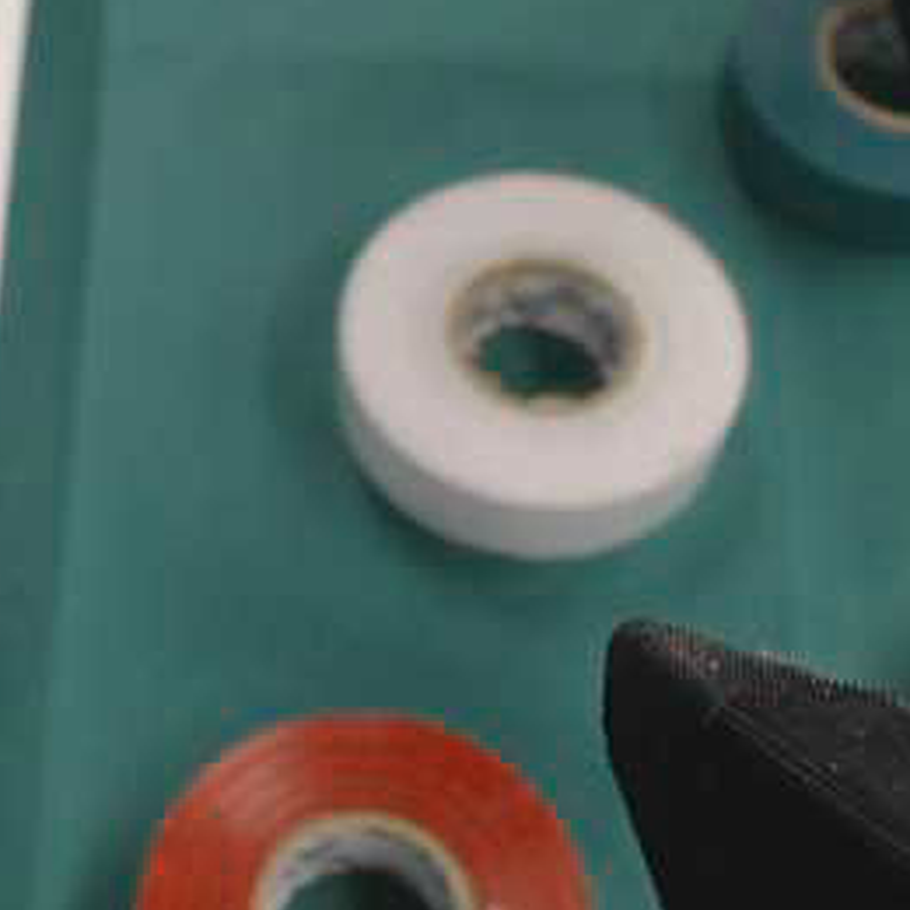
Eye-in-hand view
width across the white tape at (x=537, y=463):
7.5 cm
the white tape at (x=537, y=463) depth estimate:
40.2 cm
